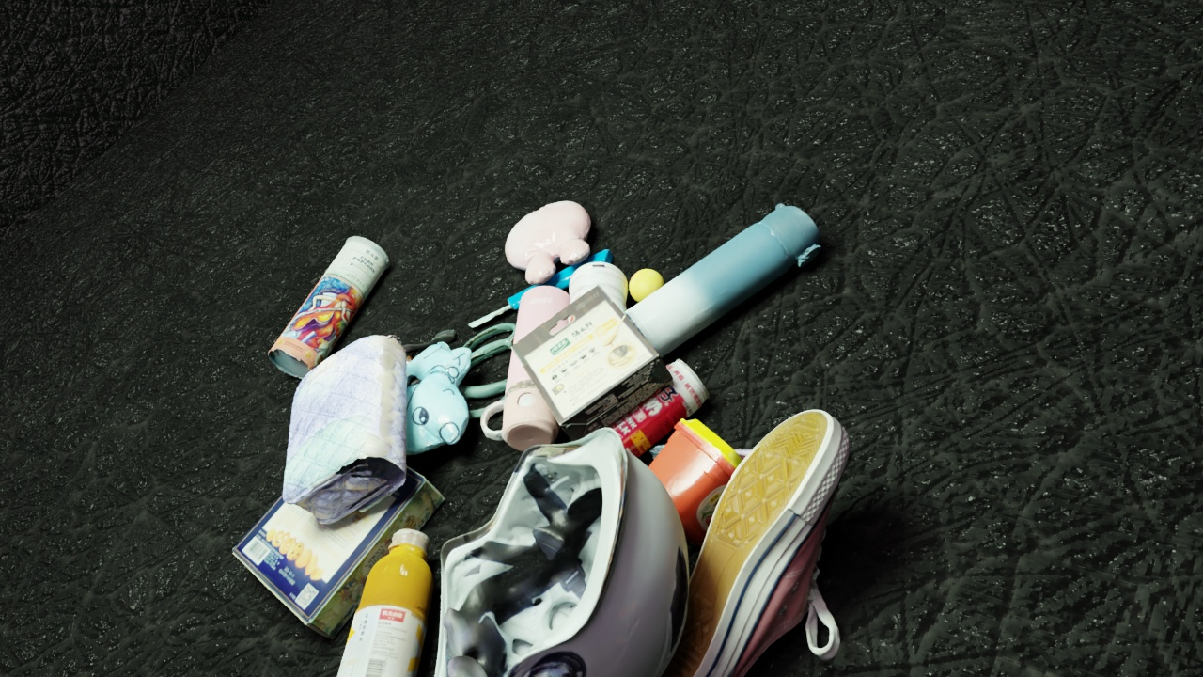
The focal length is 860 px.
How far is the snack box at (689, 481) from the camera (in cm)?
74.3
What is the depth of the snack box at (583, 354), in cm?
84.4
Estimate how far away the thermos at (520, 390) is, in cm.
95.1
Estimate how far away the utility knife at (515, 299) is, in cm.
108.1
